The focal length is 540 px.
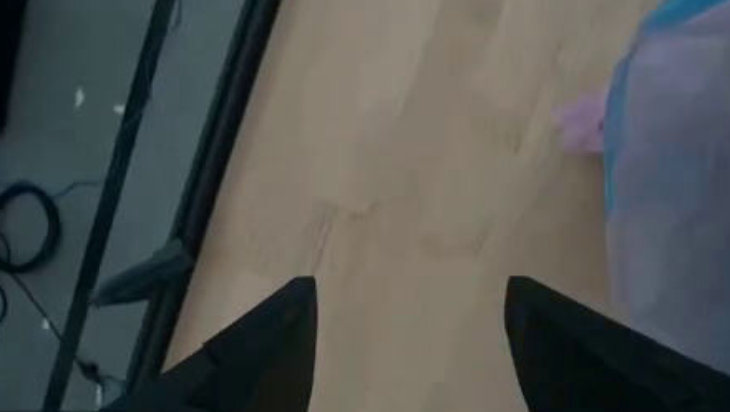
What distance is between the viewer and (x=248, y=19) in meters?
0.42

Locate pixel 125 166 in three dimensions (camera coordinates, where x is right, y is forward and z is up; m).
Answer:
(-0.712, 1.592, 0.116)

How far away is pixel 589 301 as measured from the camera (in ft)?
1.10

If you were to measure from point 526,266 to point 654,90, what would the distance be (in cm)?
17.1

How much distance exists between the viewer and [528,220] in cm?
35.0

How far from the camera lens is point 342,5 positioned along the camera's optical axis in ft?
1.32

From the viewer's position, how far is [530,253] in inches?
13.76

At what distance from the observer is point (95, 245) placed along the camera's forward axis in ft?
5.30

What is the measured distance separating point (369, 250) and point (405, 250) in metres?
0.03

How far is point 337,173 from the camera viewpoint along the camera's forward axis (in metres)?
0.40

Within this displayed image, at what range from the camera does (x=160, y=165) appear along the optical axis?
5.057 ft

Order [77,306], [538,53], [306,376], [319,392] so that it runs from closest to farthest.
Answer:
1. [306,376]
2. [538,53]
3. [319,392]
4. [77,306]

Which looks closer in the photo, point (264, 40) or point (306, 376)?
point (306, 376)

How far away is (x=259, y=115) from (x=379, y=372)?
0.22 meters

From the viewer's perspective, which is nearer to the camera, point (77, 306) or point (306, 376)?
point (306, 376)

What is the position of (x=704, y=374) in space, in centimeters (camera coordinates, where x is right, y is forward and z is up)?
(4.2, 6.6, -2.1)

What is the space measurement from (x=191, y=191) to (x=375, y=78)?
0.17 m

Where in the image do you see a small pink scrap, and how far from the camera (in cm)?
(583, 120), 32.1 cm
